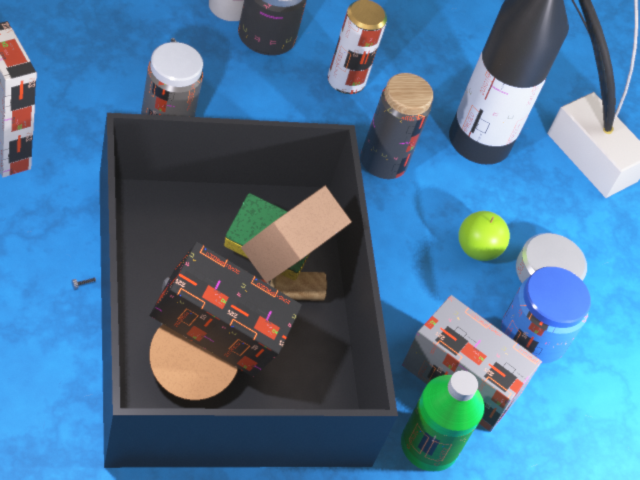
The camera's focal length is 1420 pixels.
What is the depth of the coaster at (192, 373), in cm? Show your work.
Real size ≈ 9.2 cm
Opposite edges: (150, 348), (221, 390)
Apparent size = √((221 - 150)² + (390 - 348)²) = 82 px
Depth = focal length · real size / apparent size = 1420 · 9.2 / 82 = 159.3 cm
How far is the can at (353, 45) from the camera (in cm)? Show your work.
Real size ≈ 5.1 cm
Opposite edges: (338, 40), (375, 53)
Apparent size = √((375 - 338)² + (53 - 40)²) = 39 px
Depth = focal length · real size / apparent size = 1420 · 5.1 / 39 = 185.7 cm
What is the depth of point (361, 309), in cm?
163.9
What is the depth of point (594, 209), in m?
1.890
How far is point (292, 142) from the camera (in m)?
1.734
